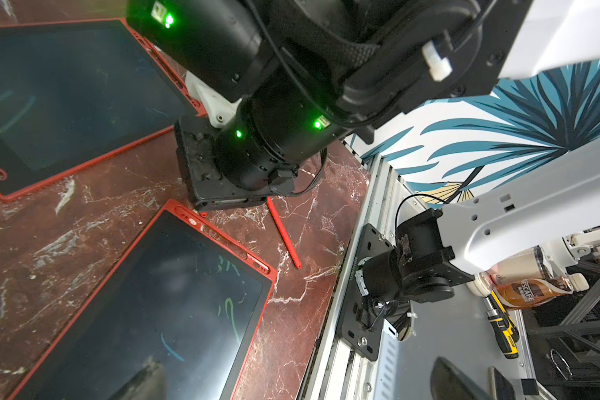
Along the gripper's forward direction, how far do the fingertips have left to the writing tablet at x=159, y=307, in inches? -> About 4.6 inches, forward only.
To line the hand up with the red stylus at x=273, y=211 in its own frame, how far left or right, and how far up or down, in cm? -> It's 3.2 centimeters left and 6.8 centimeters down.
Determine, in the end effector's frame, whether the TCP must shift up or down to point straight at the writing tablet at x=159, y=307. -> Move down.
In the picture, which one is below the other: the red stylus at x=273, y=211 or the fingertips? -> The fingertips appear below the red stylus at x=273, y=211 in the picture.
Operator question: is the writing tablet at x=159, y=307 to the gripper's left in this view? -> Yes.
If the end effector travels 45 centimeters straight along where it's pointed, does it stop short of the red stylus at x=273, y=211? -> No.
